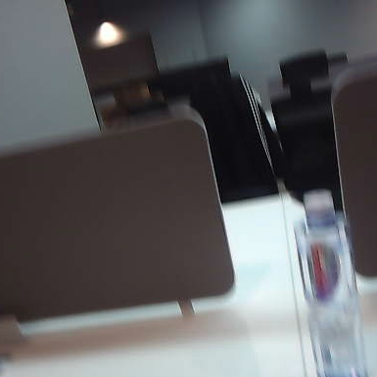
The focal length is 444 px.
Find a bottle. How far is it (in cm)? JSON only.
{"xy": [331, 295], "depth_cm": 51.6}
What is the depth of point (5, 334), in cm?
86.2
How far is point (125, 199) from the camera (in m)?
0.759
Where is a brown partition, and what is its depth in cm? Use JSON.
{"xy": [56, 225], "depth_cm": 79.6}
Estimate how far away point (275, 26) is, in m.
4.244
